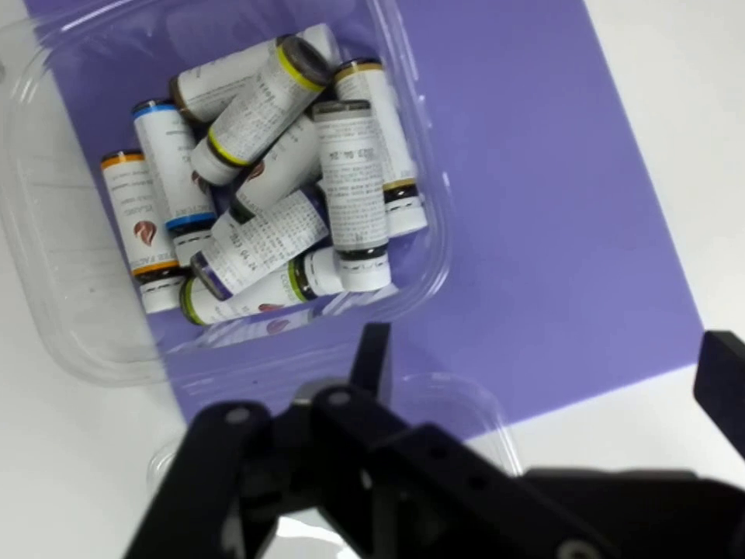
**Figure out the length of the small bottles @ (352, 187).**
8.2 cm

**Does a 1 cm opening suffice to grasp the small bottles @ (352, 187) across its width?**
no

**How far from the box @ (70, 264) is the small bottles @ (352, 187)?**
18.0 cm

**Would you say the small bottles @ (352, 187) or the box @ (70, 264) is farther from the camera?**
the box

